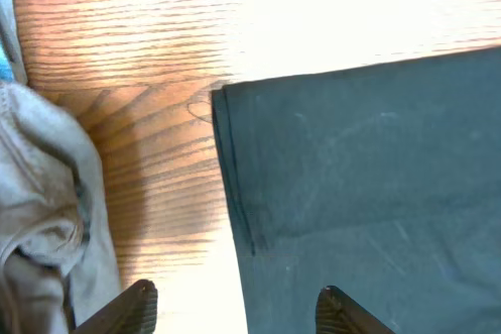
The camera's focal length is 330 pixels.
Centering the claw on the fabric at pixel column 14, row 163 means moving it 10.1 cm to the left and 1.5 cm up.
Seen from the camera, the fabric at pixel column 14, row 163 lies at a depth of 14.7 cm.
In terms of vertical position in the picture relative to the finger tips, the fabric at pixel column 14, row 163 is further up.
